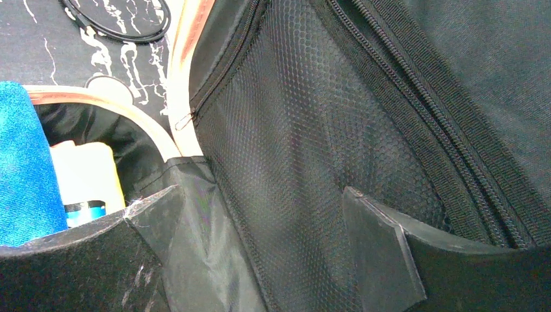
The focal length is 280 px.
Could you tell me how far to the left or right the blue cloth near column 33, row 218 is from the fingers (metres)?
0.153 m left
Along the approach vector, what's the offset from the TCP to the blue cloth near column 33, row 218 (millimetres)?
8 mm
